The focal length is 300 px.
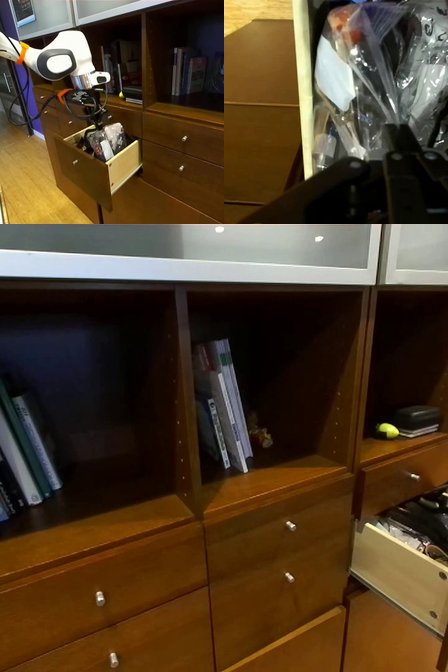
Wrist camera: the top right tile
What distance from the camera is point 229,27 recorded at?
4.031 ft

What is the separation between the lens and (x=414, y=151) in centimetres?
13.6

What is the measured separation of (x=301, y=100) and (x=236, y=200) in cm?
14.0

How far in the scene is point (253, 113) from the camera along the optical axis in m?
0.497

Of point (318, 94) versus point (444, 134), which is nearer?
point (318, 94)

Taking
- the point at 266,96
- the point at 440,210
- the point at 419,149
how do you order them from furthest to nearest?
the point at 266,96, the point at 419,149, the point at 440,210

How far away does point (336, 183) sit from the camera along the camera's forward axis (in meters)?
0.108

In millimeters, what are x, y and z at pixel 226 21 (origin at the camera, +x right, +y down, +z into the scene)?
(-443, -370, 1216)

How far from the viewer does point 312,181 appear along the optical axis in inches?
4.33

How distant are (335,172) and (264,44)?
0.803 metres

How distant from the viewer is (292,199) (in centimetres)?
10.0

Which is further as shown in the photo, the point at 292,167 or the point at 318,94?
the point at 292,167

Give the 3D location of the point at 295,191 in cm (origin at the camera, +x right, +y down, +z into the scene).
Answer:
(-1.4, 2.8, 10.5)

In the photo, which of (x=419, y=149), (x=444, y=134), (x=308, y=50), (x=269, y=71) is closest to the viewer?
(x=419, y=149)

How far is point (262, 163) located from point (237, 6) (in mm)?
979

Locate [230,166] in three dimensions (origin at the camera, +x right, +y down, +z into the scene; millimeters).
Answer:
(-133, 69, 376)

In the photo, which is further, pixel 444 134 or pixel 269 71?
pixel 269 71

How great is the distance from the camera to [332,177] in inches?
4.42

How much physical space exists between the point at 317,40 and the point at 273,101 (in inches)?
11.54

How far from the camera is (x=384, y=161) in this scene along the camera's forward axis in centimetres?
12.4

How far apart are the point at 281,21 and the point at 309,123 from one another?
3.109ft

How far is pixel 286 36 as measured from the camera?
947 mm

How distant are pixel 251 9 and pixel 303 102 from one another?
3.385 ft
